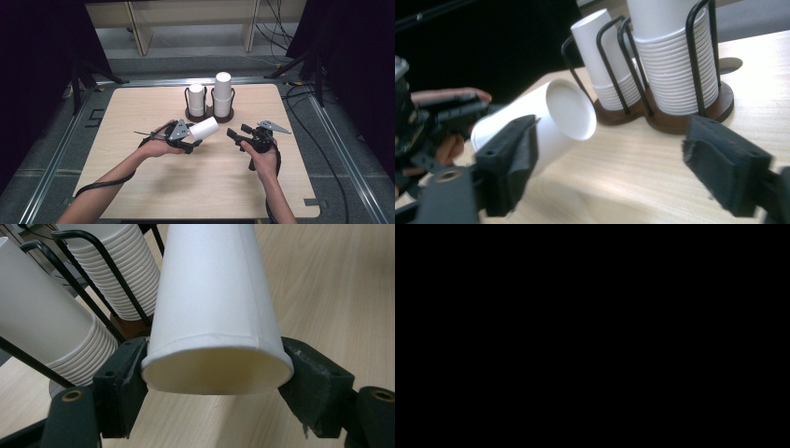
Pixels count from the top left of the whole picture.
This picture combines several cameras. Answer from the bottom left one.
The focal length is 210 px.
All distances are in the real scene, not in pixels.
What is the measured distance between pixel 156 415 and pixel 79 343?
0.10 m

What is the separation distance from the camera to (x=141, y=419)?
7.39 inches

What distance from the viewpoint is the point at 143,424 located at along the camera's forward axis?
18.4cm

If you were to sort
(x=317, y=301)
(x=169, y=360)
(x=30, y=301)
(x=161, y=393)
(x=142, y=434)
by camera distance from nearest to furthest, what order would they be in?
(x=169, y=360)
(x=30, y=301)
(x=142, y=434)
(x=161, y=393)
(x=317, y=301)

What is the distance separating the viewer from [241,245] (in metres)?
0.08

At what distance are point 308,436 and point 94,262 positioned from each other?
232mm

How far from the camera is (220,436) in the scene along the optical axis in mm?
161

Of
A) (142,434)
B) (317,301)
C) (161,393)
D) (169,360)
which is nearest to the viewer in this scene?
(169,360)

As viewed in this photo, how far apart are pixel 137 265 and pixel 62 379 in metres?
0.13

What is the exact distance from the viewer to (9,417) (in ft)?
0.76

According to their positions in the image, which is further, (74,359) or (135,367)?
(74,359)

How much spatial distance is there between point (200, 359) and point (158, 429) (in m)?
0.14

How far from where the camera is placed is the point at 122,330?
25.7cm

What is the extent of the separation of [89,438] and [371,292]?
0.26 metres

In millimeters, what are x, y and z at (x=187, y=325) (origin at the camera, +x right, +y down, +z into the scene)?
(-3, -3, 60)

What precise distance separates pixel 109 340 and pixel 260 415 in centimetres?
16.3

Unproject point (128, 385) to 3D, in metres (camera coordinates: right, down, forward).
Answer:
(-0.022, 0.016, 0.068)

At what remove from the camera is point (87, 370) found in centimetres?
20.3

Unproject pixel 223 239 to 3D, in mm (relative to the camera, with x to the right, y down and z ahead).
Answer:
(10, -37, 80)

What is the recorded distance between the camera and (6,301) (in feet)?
0.48

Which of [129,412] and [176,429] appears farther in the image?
[176,429]

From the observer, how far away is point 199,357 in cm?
6.0

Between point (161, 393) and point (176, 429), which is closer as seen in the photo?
point (176, 429)
